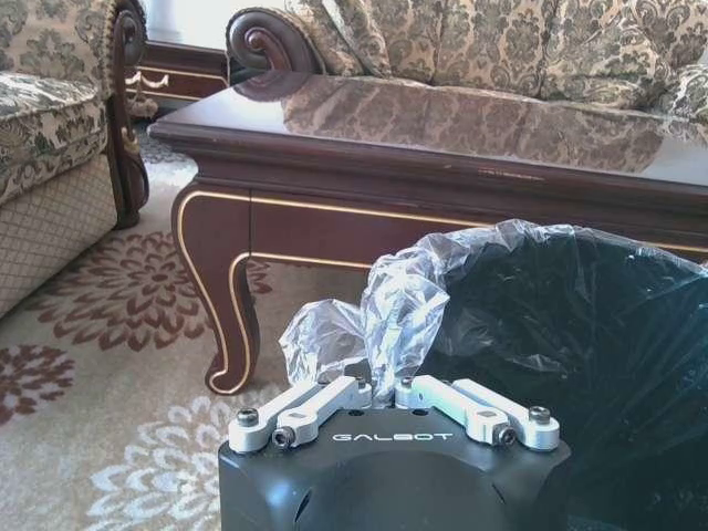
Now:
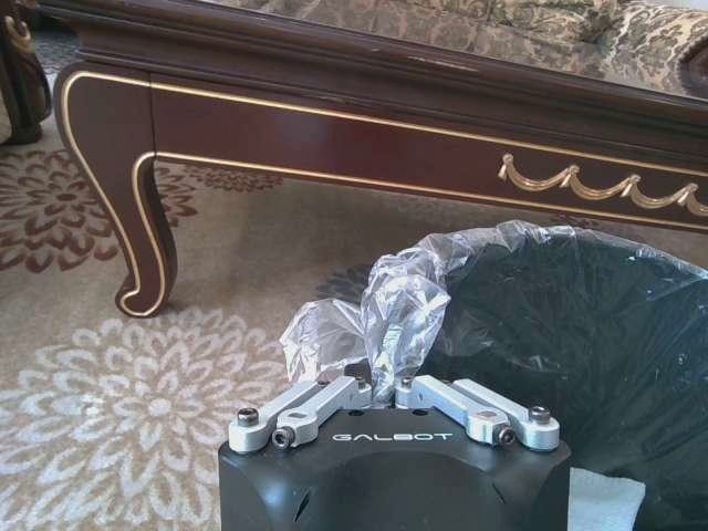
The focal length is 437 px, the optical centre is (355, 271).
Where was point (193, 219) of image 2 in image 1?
[268, 296]
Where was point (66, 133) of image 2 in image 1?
[179, 240]
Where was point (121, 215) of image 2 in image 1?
[216, 306]
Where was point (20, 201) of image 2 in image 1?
[122, 283]
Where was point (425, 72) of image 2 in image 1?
[494, 180]
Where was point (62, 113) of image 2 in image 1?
[177, 225]
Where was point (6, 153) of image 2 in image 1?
[111, 238]
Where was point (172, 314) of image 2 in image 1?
[253, 392]
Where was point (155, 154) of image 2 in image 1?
[250, 254]
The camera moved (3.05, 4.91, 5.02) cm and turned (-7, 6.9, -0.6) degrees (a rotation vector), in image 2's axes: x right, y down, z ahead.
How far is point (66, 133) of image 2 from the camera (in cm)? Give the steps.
Match in image 1: (179, 240)
Lens distortion: small
Without the rotation = (179, 240) rotated by (7, -6.9, 0.6) degrees = (111, 180)
Parallax in y = 180 - 133 = 47 px
Pixels from centre = 180 - 271 = -91 px
Depth = (focal length · move down - pixels from centre · move ahead) / parallax = (437 · 4.91 - (-91) · 5.02) / 47 = (2145.67 - (-456.82)) / 47 = 2602.49 / 47 = 55.4 cm
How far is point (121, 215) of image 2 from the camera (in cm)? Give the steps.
Match in image 1: (216, 306)
Lens distortion: small
Without the rotation = (216, 306) rotated by (7, -6.9, 0.6) degrees = (156, 251)
Parallax in y = 251 - 215 = 36 px
Pixels from centre = 251 - 271 = -20 px
Depth = (focal length · move down - pixels from centre · move ahead) / parallax = (437 · 4.91 - (-20) · 5.02) / 36 = (2145.67 - (-100.4)) / 36 = 2246.07 / 36 = 62.4 cm
